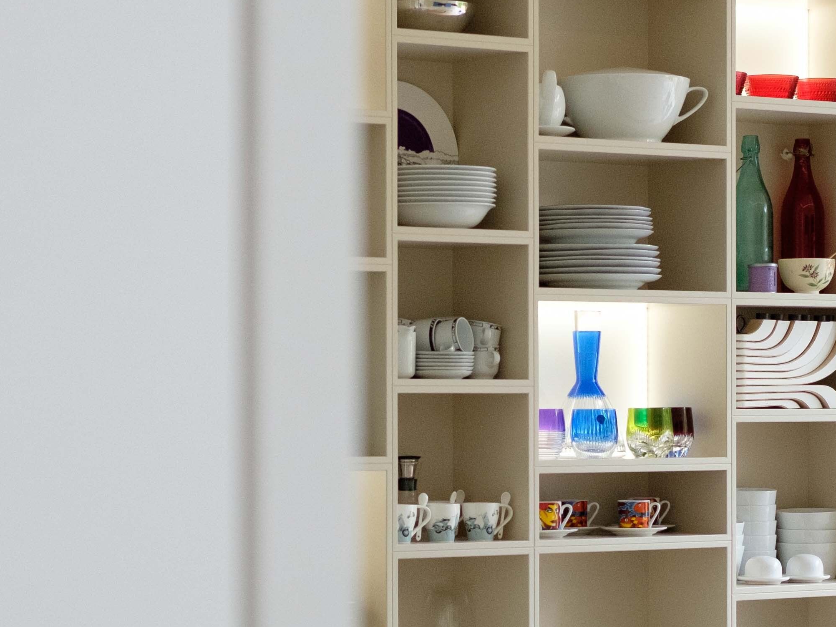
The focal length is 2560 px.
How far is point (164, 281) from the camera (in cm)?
218.2
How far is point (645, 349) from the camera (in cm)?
499.2
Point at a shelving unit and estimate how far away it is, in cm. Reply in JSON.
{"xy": [781, 442], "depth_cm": 512.1}
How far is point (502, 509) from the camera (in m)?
4.619
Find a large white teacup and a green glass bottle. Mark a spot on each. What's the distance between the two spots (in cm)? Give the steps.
Large white teacup: at (630, 103), depth: about 469.8 cm
Green glass bottle: at (752, 213), depth: about 487.1 cm
Difference across the image: about 31.2 cm
Depth difference = 487.1 - 469.8 = 17.3 cm
Straight-line distance = sqrt(difference across the image^2 + depth difference^2) = sqrt(31.2^2 + 17.3^2) = 35.7 cm
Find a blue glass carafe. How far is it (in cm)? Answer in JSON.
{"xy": [589, 395], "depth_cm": 479.9}
